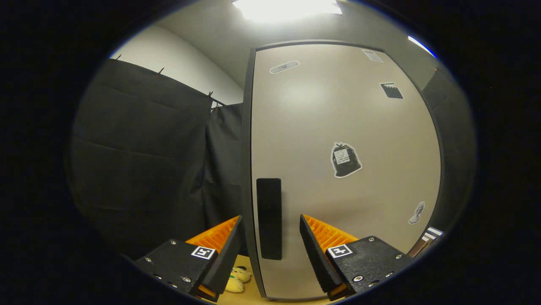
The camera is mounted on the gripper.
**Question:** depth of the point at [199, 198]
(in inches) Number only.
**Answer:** 39.6

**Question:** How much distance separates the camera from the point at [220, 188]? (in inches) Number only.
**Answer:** 41.7

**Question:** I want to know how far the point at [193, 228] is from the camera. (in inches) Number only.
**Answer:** 32.4

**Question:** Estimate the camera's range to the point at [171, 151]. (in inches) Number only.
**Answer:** 36.3

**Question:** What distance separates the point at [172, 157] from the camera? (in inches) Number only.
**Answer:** 36.0

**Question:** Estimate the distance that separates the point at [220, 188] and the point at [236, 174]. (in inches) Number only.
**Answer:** 7.7

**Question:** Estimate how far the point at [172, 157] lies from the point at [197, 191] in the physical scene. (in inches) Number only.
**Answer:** 15.4

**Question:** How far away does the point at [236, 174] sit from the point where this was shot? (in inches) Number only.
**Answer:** 43.1

